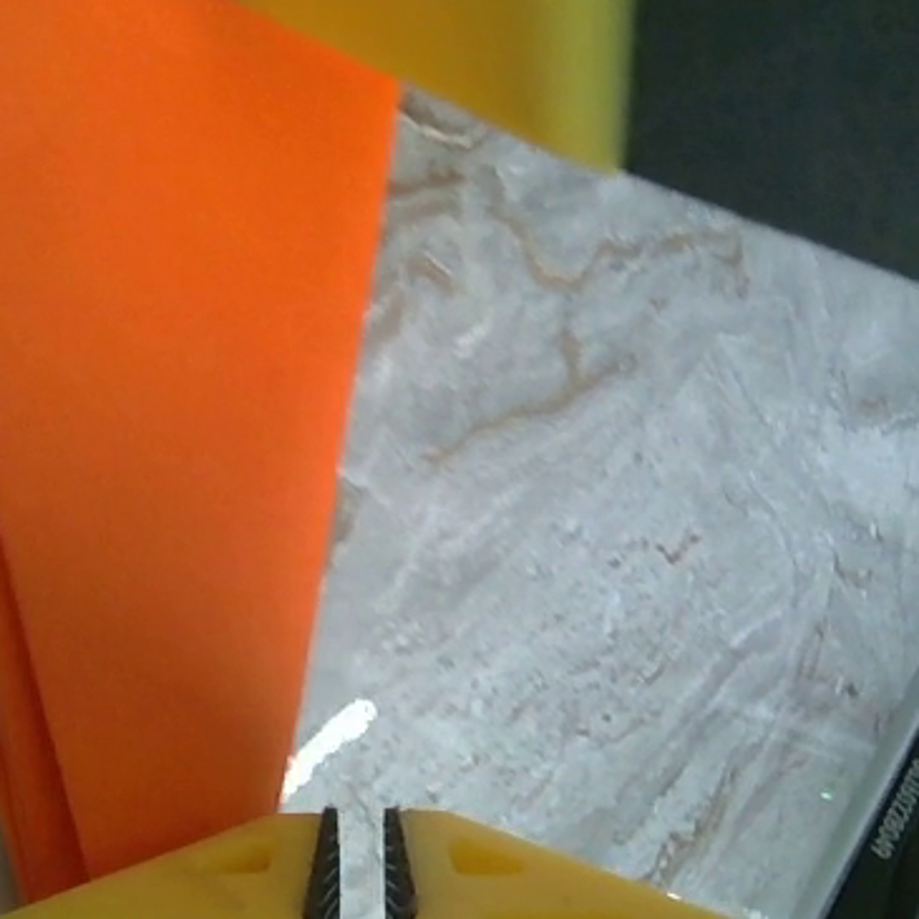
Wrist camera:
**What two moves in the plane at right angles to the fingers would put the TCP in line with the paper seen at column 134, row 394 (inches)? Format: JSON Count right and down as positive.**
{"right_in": -0.7, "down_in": -1.7}

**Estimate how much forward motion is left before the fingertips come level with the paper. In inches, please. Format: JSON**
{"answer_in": 0.3}

